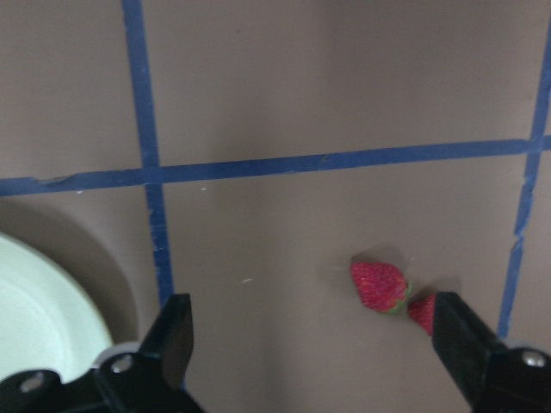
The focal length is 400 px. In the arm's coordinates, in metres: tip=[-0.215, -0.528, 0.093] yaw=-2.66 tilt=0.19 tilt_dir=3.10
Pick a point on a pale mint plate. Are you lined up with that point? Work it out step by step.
Pale mint plate: pixel (52, 326)
Spot straight below the gripper: (280, 224)
Error right in the image ≈ -0.137 m
Error up in the image ≈ -0.051 m
Image right, in the arm's axes = (cos(yaw), sin(yaw)) = (cos(-2.66), sin(-2.66)) = (-0.886, -0.463)
Image up, in the arm's axes = (-sin(yaw), cos(yaw)) = (0.463, -0.886)
Move = error right × image right + error up × image up = -0.137 × (-0.886, -0.463) + (-0.051) × (0.463, -0.886) = (0.098, 0.109) m
Target = tip + move = (-0.215, -0.528) + (0.098, 0.109) = (-0.117, -0.419) m
Distance to move = √(0.098² + 0.109²) = 0.147 m
Lined up (within 0.02 m)? 0.147 ≥ 0.02, so no
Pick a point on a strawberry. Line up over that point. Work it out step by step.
Strawberry: pixel (383, 288)
Spot straight below the gripper: (280, 224)
Error right in the image ≈ 0.059 m
Error up in the image ≈ -0.036 m
Image right, in the arm's axes = (cos(yaw), sin(yaw)) = (cos(-2.66), sin(-2.66)) = (-0.886, -0.463)
Image up, in the arm's axes = (-sin(yaw), cos(yaw)) = (0.463, -0.886)
Move = error right × image right + error up × image up = 0.059 × (-0.886, -0.463) + (-0.036) × (0.463, -0.886) = (-0.069, 0.005) m
Target = tip + move = (-0.215, -0.528) + (-0.069, 0.005) = (-0.284, -0.523) m
Distance to move = √((-0.069)² + 0.005²) = 0.069 m
Lined up already (within 0.02 m)? 0.069 ≥ 0.02, so no
